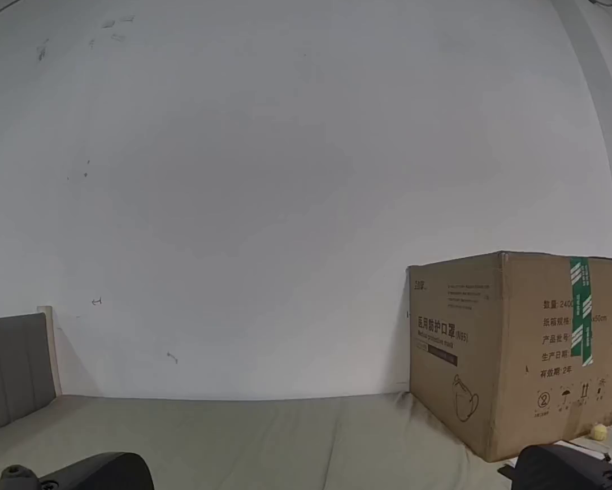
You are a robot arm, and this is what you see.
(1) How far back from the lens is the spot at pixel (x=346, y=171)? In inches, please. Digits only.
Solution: 49
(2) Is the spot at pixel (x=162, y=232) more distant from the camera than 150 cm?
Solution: No
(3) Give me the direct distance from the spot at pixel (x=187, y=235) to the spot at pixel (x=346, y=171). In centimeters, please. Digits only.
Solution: 66
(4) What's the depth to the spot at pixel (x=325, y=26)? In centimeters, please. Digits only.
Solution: 135
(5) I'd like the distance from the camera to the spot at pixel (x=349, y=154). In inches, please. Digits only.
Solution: 49
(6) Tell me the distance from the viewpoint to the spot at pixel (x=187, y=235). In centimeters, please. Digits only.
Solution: 118
